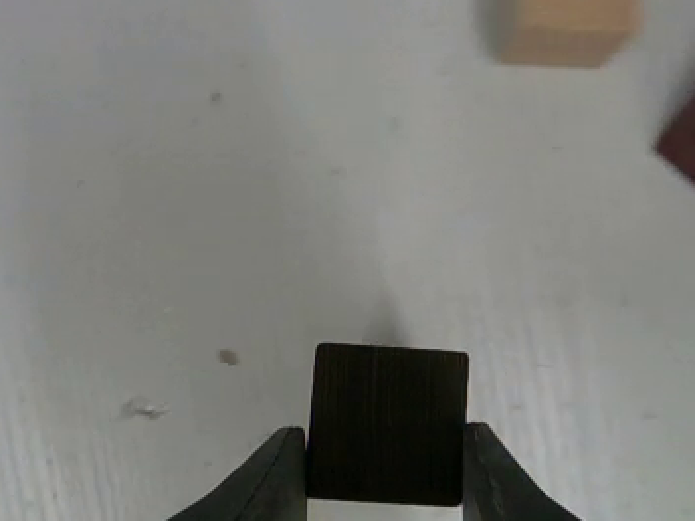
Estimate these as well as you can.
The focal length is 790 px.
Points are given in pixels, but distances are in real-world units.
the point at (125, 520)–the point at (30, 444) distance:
1.3 inches.
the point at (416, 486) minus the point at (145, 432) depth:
-2.9 inches.
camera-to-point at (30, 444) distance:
8.5 inches.
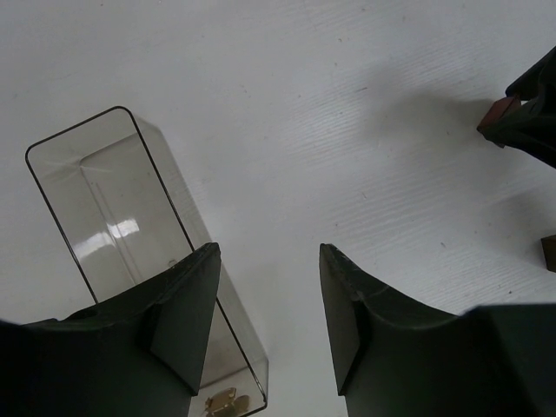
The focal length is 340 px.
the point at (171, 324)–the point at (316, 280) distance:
8.3 inches.
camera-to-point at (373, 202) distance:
11.2 inches.
